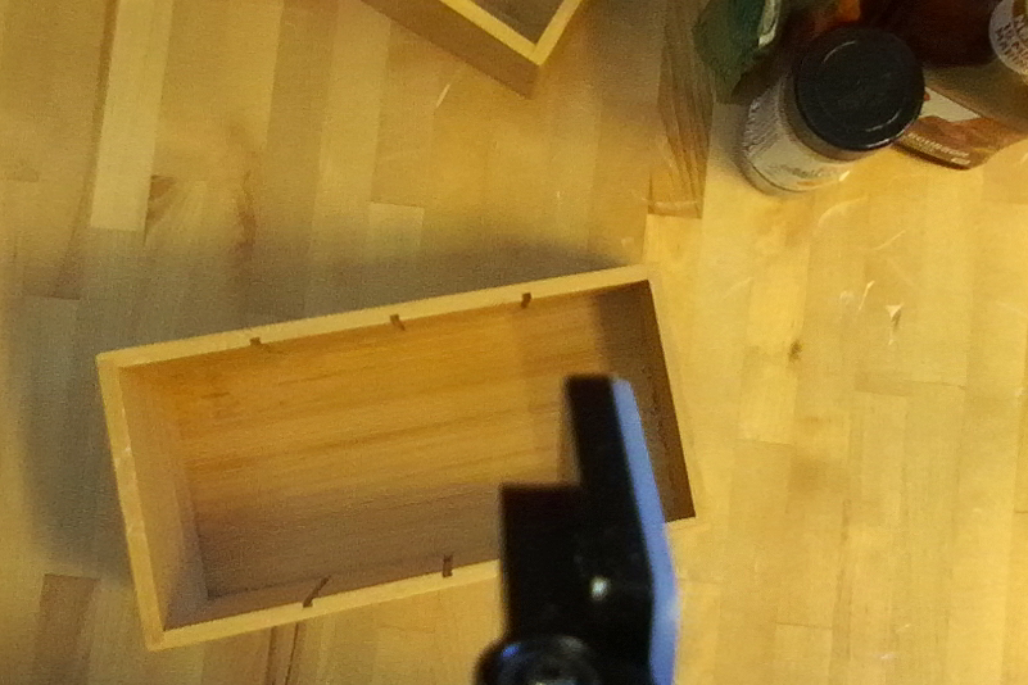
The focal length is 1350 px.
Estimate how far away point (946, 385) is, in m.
0.679
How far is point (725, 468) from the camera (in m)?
0.676
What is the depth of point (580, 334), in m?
0.672
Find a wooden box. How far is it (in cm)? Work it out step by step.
Position in the image: (324, 439)
Edge pixels: (121, 502), (671, 404)
Size in the image = √((671 - 121)² + (502 - 404)²) = 559 px
Actual size ≈ 26.5 cm
Distance = focal length × actual size / size in the image = 1350 × 26.5 / 559 = 64.0 cm
